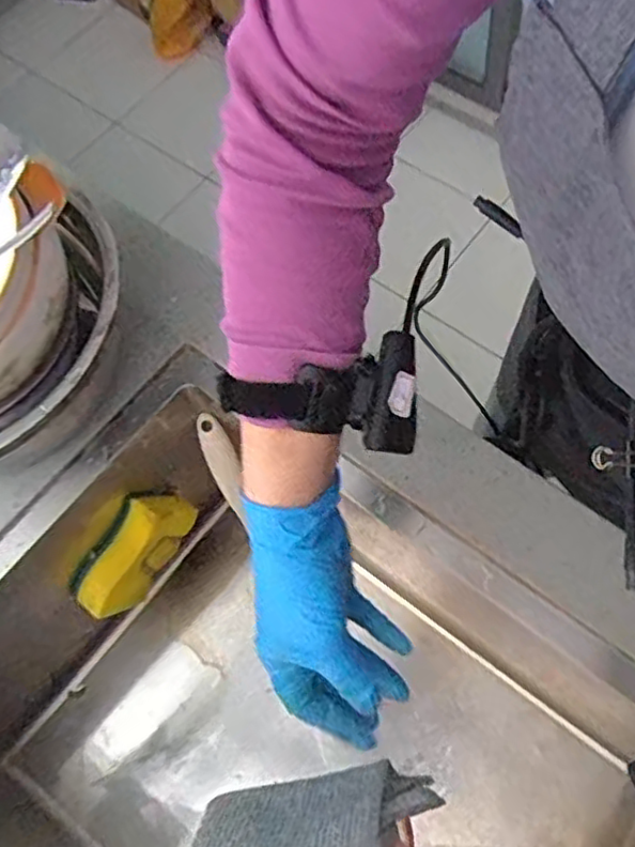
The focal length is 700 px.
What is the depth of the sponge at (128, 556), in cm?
59.9
